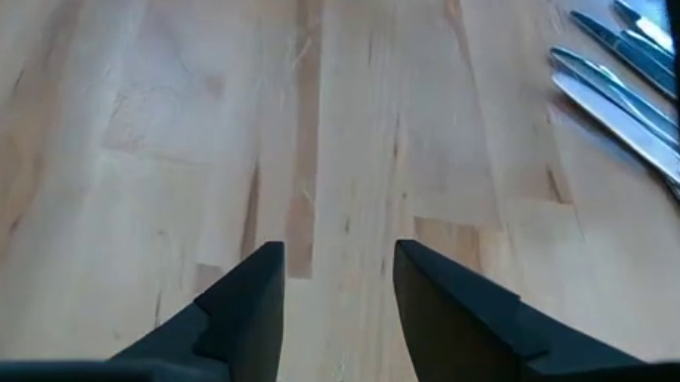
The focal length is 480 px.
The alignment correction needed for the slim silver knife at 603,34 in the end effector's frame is 192 millimeters right and 37 millimeters up.
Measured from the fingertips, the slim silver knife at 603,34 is 306 millimeters away.
